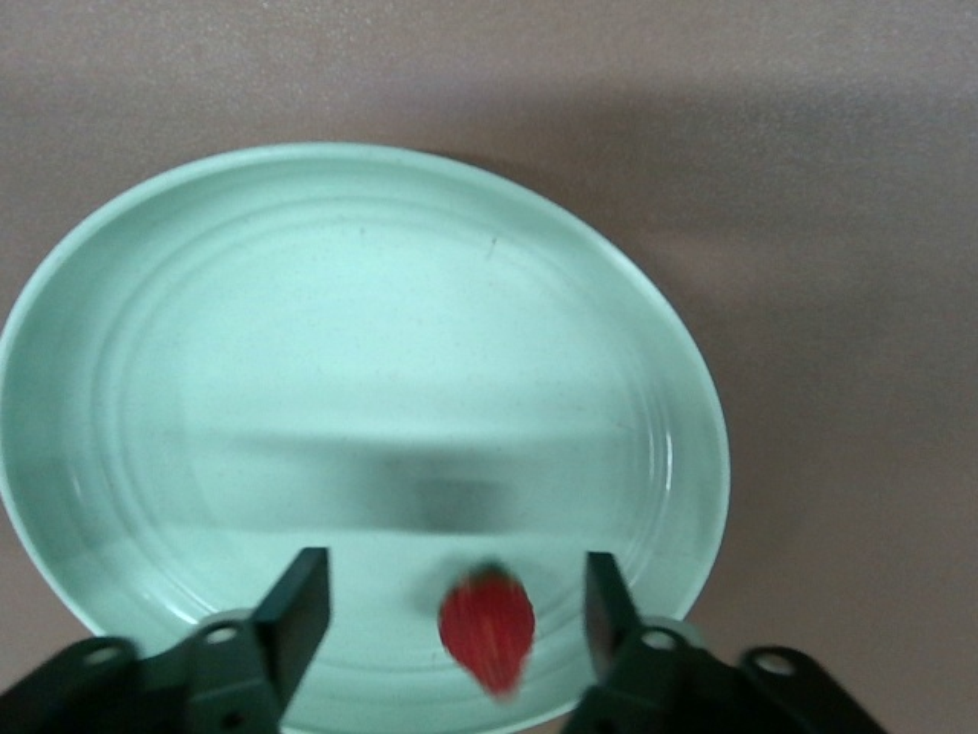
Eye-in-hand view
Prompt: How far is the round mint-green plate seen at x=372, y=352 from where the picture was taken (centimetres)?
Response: The camera is 16.6 centimetres from the round mint-green plate seen at x=372, y=352.

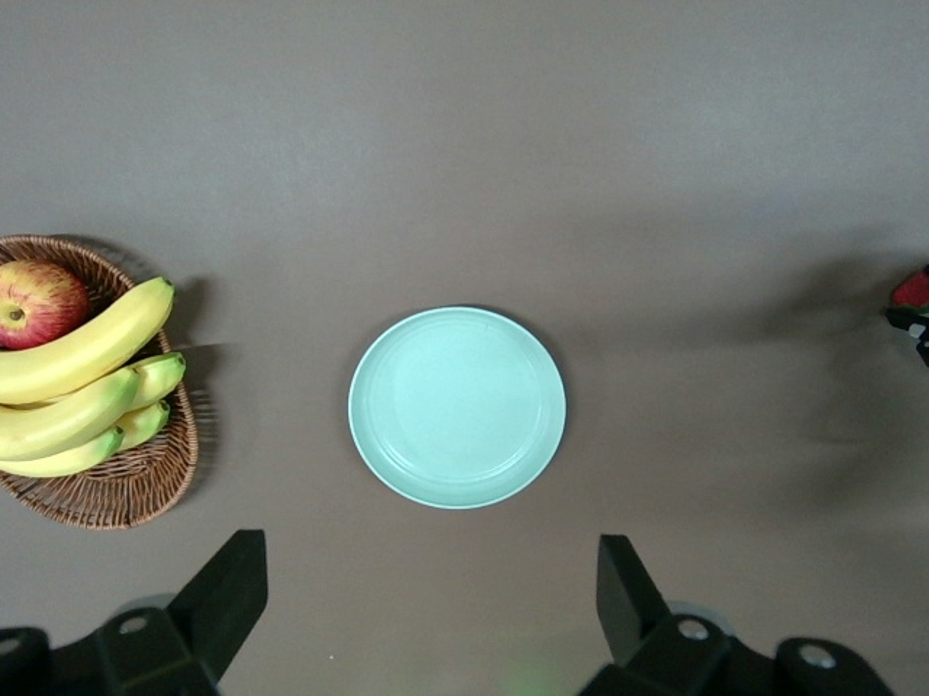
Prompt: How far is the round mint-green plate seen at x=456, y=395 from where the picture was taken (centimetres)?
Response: The camera is 53.4 centimetres from the round mint-green plate seen at x=456, y=395.

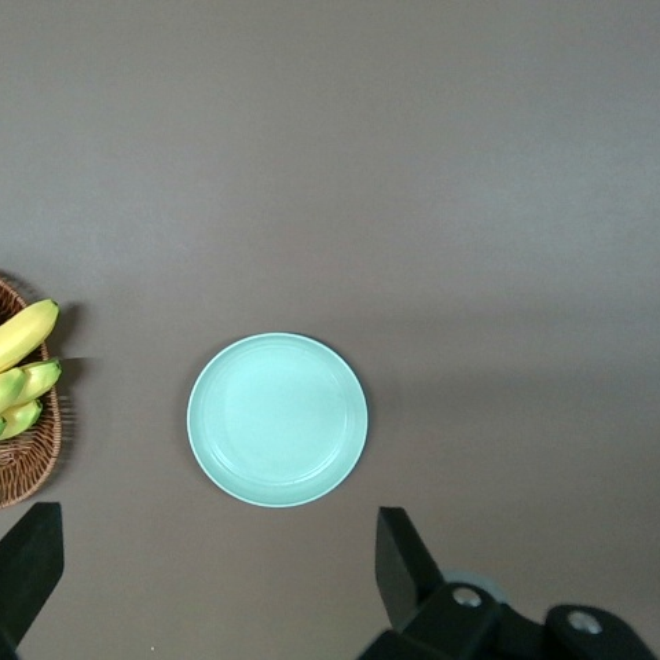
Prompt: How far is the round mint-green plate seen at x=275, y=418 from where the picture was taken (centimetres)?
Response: The camera is 60.8 centimetres from the round mint-green plate seen at x=275, y=418.

